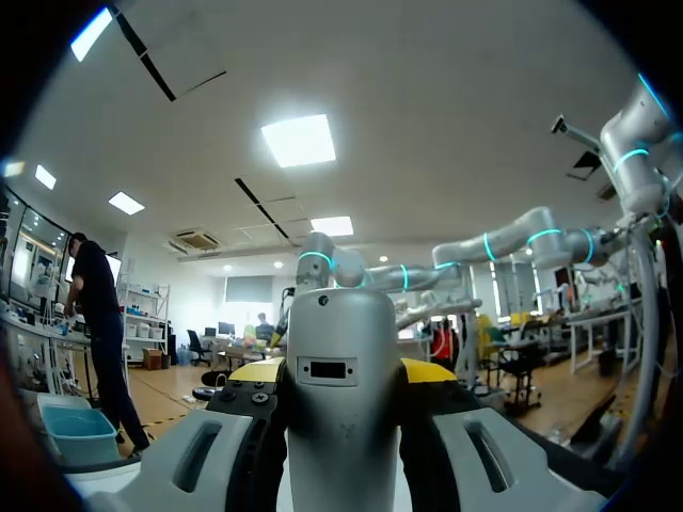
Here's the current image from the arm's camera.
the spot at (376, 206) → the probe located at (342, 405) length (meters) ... 3.1
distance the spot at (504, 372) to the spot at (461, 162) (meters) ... 3.0
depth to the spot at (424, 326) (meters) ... 4.7
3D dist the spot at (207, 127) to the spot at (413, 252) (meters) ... 4.1
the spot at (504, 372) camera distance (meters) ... 2.5
